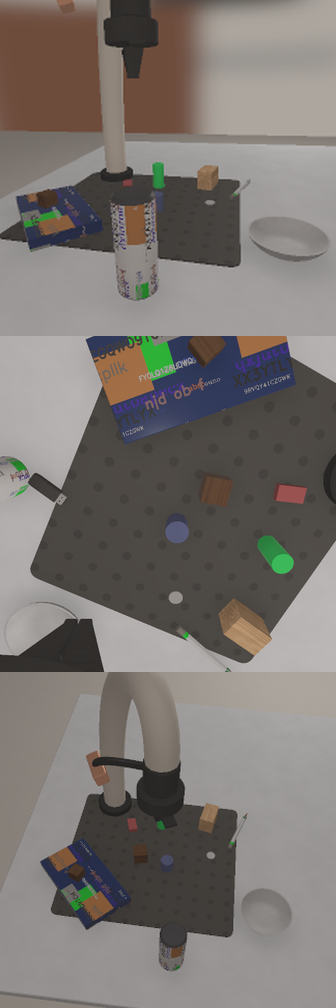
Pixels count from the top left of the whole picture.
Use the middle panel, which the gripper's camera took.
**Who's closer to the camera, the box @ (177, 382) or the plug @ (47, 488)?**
The box, by the look of it.

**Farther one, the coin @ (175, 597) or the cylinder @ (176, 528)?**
The more distant is the coin.

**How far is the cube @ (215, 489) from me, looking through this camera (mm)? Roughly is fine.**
Close to 339 millimeters.

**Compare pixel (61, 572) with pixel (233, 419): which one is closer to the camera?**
Pixel (233, 419) is closer to the camera.

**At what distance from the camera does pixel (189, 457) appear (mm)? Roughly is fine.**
The camera is 362 millimeters from pixel (189, 457).

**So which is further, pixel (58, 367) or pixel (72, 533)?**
Pixel (72, 533) is the more distant one.

